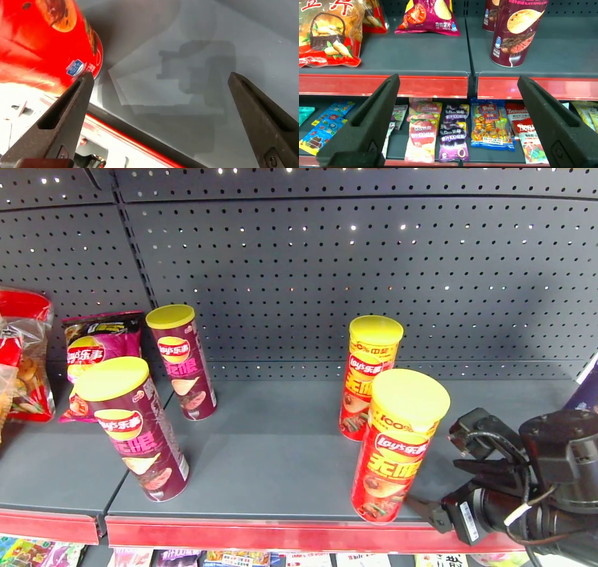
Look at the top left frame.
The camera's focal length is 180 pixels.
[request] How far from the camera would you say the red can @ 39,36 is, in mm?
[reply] It's 83 millimetres away.
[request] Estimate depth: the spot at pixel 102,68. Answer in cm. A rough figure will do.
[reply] That's 15 centimetres.
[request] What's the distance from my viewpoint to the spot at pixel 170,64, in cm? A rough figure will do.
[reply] 15 centimetres or so.
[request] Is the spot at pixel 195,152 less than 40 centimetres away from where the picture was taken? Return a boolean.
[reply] true
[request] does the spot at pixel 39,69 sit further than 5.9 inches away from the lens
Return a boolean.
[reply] false
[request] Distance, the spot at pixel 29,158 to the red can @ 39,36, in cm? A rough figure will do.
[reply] Around 5 centimetres.
